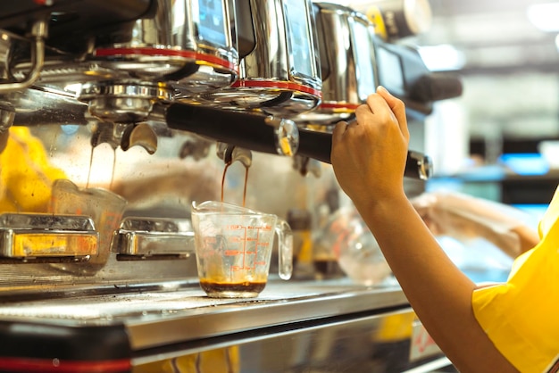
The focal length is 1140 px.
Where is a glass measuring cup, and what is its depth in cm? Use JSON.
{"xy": [237, 248], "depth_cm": 119.5}
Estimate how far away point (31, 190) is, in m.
1.164
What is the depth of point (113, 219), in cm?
125.0
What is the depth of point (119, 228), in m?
1.252
